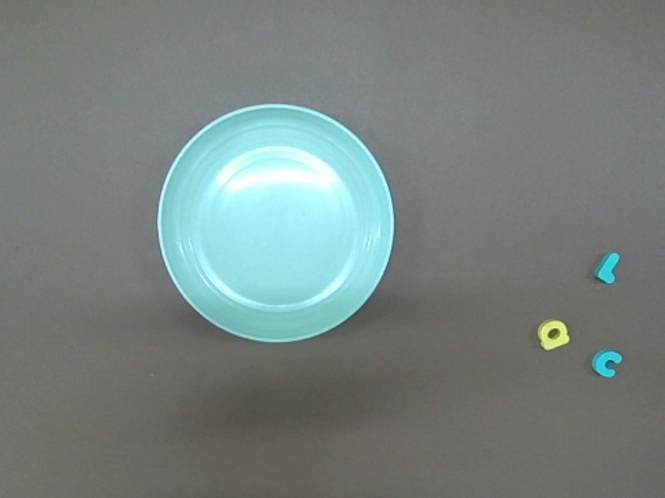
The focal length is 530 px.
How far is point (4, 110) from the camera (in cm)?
45.2
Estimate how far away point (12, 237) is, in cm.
47.2
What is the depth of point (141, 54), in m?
0.443
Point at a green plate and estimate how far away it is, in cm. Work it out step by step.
Location: (275, 208)
Endpoints: (158, 223), (393, 223)
Size in the image = 393 - 158 = 235 px
Actual size ~ 19.8 cm
Depth = focal length * actual size / size in the image = 530 * 19.8 / 235 = 44.7 cm
